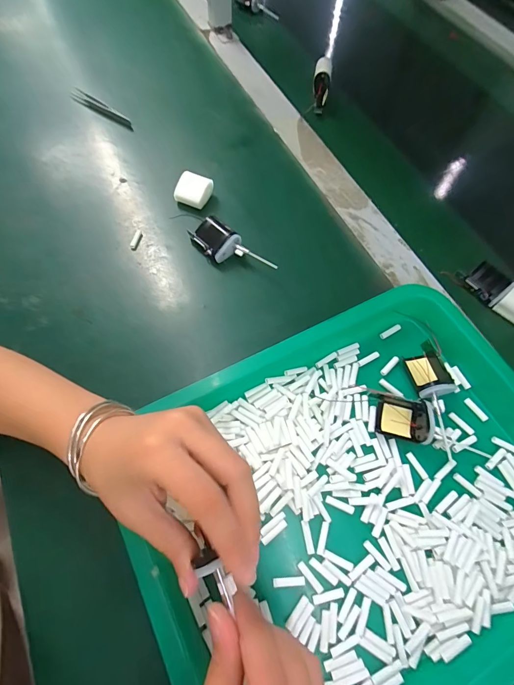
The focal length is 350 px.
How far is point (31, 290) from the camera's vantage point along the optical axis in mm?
352

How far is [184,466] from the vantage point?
0.556 feet

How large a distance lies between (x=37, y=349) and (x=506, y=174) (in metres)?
1.07

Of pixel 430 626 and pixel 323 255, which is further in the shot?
pixel 323 255

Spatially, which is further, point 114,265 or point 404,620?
point 114,265

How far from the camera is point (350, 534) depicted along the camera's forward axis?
0.872 feet

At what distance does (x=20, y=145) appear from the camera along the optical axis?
447 millimetres

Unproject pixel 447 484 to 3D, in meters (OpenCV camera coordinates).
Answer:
(0.154, 0.114, 0.282)

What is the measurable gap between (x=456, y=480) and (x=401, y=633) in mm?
116

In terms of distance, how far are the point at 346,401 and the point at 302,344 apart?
0.205ft

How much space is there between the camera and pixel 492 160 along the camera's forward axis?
868 millimetres

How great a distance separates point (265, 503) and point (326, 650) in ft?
0.32

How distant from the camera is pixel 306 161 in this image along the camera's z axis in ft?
1.48

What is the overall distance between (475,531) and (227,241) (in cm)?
33.1

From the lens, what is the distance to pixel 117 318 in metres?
0.34

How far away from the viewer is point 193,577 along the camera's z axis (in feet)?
0.60

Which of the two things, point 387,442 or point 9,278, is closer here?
point 387,442

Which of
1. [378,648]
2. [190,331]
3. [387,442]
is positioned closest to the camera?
[378,648]

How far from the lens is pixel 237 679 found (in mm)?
162

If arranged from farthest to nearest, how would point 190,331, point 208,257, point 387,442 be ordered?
point 208,257 → point 190,331 → point 387,442

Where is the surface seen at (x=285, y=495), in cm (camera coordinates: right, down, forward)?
(2.2, 11.8, 27.1)

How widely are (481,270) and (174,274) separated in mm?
326

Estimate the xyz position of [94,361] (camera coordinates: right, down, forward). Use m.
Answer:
(-0.149, 0.018, 0.321)
